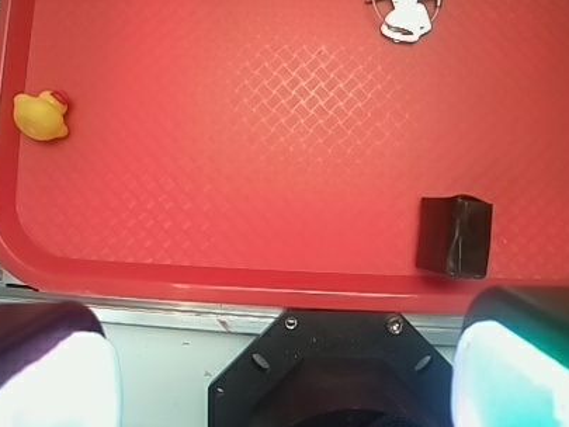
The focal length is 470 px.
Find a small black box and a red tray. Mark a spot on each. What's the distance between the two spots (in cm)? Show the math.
Small black box: pixel (454, 236), depth ≈ 22.8 cm
Red tray: pixel (266, 242), depth ≈ 28.5 cm
Offset across the image ≈ 9.5 cm
Depth offset = 28.5 - 22.8 = 5.7 cm
Total distance = sqrt(offset across the image^2 + depth offset^2) = sqrt(9.5^2 + 5.7^2) = 11.1 cm
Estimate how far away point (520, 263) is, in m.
0.278
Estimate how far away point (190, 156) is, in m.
0.291
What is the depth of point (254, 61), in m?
0.295
